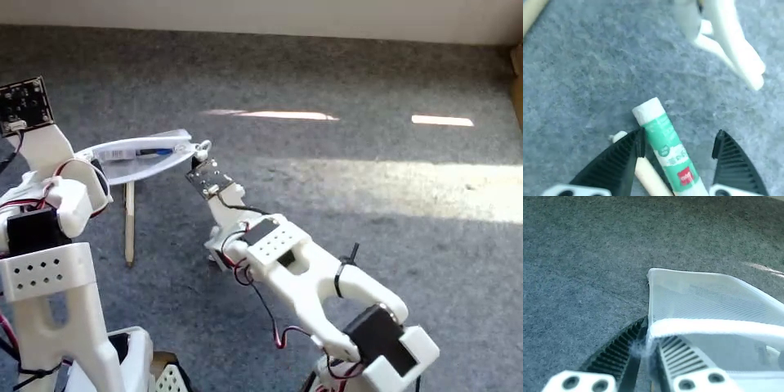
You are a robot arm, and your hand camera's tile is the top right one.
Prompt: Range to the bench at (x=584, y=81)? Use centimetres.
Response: 12.8 centimetres.

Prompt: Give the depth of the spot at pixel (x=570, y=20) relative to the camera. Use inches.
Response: 5.0 inches.

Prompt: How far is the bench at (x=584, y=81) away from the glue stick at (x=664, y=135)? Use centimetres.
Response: 6.6 centimetres.

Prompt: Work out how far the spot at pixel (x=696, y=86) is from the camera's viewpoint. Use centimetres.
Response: 12.6 centimetres.

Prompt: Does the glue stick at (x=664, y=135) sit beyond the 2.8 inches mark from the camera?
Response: Yes.

